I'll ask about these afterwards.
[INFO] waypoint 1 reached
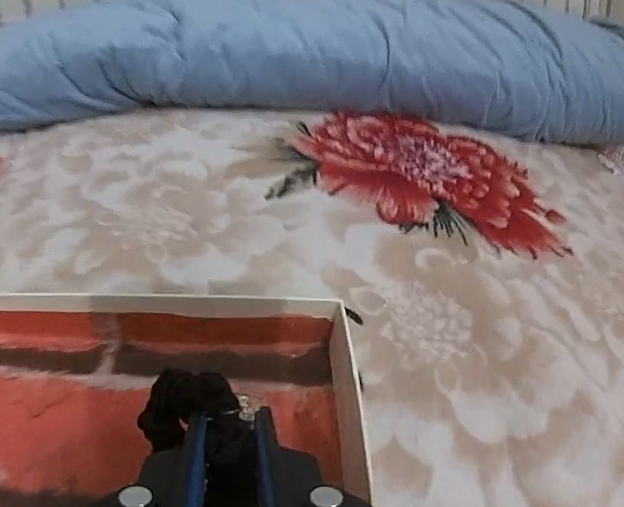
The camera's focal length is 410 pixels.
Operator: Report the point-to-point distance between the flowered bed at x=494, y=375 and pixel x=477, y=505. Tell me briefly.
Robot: Somewhere around 7.4 cm.
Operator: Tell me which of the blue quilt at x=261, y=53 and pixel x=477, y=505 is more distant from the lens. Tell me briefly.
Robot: The blue quilt at x=261, y=53 sits farther back.
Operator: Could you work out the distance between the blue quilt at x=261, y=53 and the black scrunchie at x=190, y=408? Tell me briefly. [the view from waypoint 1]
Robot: That's roughly 42.2 cm.
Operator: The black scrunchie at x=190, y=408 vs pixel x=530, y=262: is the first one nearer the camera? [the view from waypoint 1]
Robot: Yes
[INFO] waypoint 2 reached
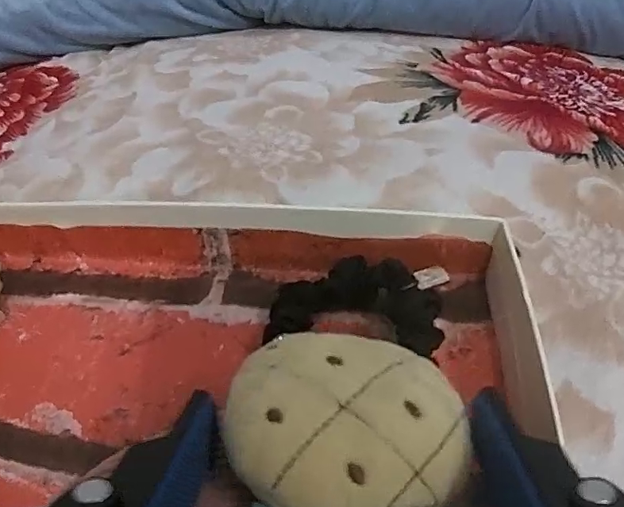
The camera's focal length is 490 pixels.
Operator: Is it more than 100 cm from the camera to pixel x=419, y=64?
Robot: No
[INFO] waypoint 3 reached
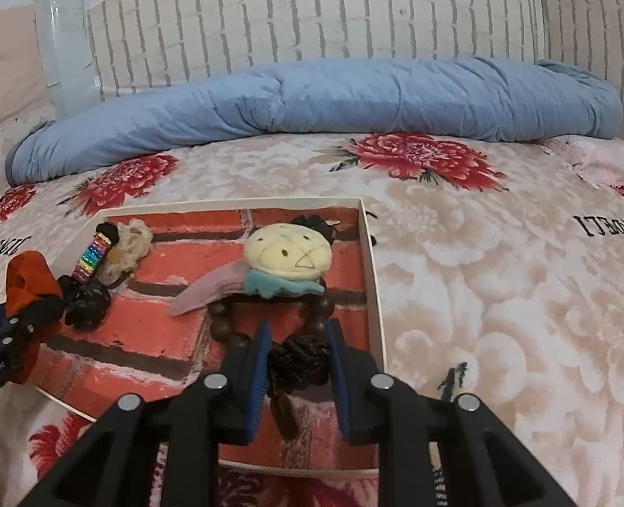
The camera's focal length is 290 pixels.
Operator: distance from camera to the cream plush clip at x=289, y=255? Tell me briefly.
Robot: About 17.8 cm.
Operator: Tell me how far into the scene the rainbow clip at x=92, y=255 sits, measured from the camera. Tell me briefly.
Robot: Depth: 21.6 cm.
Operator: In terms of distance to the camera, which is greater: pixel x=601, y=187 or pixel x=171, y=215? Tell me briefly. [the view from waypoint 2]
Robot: Pixel x=601, y=187 is further away.
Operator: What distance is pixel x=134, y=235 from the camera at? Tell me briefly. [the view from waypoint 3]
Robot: Close to 25.9 cm.
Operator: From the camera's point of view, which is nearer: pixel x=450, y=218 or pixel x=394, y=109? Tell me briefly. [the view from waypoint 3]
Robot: Pixel x=450, y=218, it seems.
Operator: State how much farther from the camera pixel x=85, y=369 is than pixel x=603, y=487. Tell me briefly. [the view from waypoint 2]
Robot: Approximately 10.6 cm.
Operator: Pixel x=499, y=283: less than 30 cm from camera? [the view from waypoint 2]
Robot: Yes
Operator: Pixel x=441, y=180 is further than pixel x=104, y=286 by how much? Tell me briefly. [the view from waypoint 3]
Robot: Pixel x=441, y=180 is 15.9 cm farther back.
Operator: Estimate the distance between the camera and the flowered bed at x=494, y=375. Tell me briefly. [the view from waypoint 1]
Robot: It's roughly 20.5 cm from the lens.
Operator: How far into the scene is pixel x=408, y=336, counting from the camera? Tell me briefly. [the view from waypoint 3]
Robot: Roughly 19.4 cm from the viewpoint.
